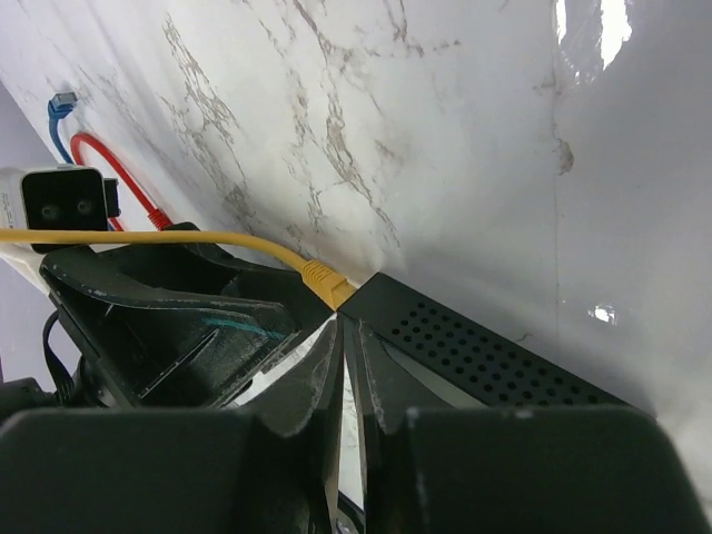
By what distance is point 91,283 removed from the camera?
0.187m

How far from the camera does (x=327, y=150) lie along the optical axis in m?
0.150

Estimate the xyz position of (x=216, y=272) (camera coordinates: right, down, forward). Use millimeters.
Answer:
(-71, 2, 224)

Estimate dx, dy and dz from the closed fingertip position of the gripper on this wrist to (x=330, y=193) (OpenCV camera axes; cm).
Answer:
(-0.7, -4.9, 1.4)

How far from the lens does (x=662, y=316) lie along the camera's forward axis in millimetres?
100

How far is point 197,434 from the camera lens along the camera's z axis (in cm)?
3.9

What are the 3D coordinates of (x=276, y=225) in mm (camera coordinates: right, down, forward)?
(-37, -21, 210)

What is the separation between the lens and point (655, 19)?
71 mm

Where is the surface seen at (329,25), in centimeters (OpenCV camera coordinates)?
(-0.6, -6.6, 11.7)

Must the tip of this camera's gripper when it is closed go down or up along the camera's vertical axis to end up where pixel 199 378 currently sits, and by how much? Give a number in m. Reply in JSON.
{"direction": "down", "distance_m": 0.027}

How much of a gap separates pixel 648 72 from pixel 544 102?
1.9 centimetres

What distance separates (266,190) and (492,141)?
0.387 ft

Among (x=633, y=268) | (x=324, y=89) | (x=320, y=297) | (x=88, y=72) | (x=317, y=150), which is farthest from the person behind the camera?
(x=88, y=72)

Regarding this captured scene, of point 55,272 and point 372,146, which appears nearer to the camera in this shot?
point 372,146

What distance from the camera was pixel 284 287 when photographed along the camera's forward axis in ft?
0.672

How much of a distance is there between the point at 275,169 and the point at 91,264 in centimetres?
9.8

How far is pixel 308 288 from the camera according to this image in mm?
198

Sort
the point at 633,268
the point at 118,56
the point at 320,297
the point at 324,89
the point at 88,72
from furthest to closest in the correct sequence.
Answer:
the point at 88,72 > the point at 118,56 > the point at 320,297 > the point at 324,89 > the point at 633,268

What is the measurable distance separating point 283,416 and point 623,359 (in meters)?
0.095

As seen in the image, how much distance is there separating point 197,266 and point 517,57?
18.8cm

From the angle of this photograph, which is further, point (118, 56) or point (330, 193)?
point (118, 56)

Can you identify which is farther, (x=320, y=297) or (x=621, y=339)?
(x=320, y=297)

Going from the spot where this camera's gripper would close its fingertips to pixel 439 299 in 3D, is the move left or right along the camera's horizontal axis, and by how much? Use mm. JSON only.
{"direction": "right", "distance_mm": 33}

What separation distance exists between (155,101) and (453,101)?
7.09 inches

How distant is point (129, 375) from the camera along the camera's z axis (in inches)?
7.47

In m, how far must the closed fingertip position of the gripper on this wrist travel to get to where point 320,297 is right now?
0.037

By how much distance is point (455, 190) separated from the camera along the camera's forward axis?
0.398 ft
